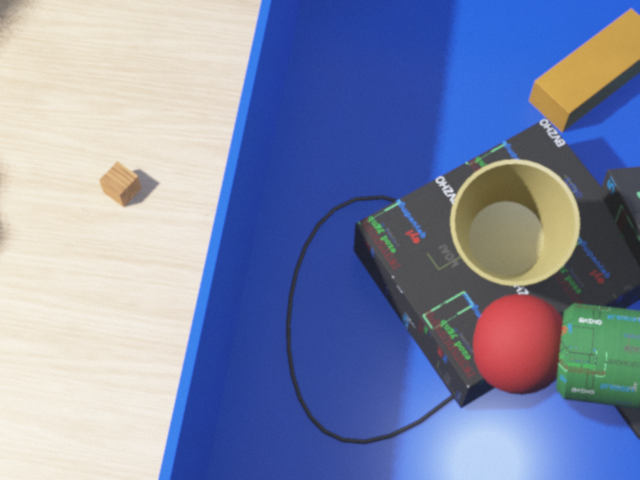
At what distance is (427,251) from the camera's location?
35.89 inches

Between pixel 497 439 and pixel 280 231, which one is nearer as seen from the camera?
pixel 497 439

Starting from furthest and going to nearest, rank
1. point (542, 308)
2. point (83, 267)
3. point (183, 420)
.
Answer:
point (83, 267)
point (542, 308)
point (183, 420)

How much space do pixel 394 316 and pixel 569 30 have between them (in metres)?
0.327

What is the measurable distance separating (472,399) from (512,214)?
5.81 inches

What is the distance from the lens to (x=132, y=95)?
3.425 ft

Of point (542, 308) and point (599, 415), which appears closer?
point (542, 308)

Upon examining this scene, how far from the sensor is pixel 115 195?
0.984 m

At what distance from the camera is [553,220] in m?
0.873

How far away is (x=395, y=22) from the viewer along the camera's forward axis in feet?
3.521

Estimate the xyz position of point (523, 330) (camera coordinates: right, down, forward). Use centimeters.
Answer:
(14.1, 6.3, 80.8)

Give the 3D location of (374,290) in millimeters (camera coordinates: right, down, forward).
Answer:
(45, 42, 961)

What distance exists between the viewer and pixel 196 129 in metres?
1.029

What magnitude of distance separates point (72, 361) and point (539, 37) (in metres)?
0.507

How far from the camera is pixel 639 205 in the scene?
0.887 metres

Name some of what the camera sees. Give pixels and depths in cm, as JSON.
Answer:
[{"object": "block", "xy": [120, 184], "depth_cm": 98.0}]

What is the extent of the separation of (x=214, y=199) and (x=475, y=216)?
23.2cm

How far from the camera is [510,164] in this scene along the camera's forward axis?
836mm
